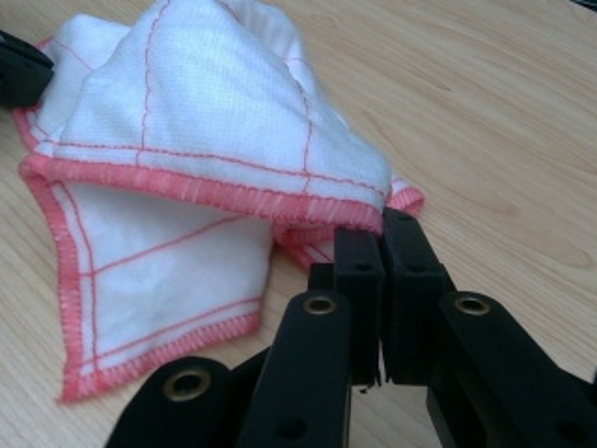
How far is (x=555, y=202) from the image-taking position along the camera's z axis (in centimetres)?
19.9

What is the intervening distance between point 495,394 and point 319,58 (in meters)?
0.244

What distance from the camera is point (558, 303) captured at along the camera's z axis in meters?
0.168

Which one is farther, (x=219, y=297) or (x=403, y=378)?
(x=219, y=297)

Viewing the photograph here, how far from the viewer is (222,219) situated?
0.155m

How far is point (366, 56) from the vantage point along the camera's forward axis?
0.859 feet

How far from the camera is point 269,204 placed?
0.103 meters

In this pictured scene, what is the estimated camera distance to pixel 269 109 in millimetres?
115

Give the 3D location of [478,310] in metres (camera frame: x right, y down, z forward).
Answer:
(0.032, 0.015, 0.069)

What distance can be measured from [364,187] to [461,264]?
0.094 meters

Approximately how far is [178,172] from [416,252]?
0.218ft

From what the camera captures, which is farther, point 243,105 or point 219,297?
point 219,297

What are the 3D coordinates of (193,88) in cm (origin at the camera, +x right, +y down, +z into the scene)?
(-3.0, -3.9, 12.0)

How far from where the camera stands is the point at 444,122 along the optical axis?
9.05 inches

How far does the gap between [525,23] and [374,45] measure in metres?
0.135

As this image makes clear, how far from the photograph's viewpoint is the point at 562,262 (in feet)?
0.588

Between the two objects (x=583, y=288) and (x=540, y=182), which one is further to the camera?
(x=540, y=182)

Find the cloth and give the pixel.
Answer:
[208,103]
